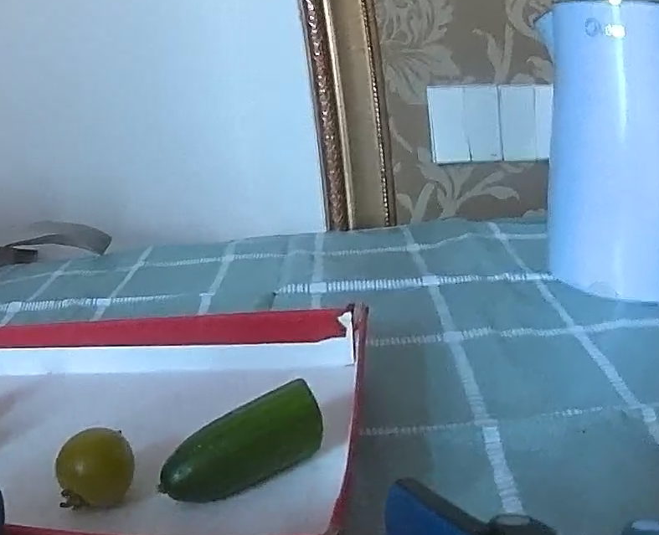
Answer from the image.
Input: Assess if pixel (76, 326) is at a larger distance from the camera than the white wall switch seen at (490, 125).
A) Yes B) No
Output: B
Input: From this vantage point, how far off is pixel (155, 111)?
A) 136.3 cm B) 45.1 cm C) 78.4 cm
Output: C
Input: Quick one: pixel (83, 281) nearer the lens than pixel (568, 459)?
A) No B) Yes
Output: A
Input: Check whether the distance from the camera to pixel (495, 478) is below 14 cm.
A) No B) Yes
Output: A
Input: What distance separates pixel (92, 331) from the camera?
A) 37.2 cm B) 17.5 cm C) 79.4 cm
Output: A
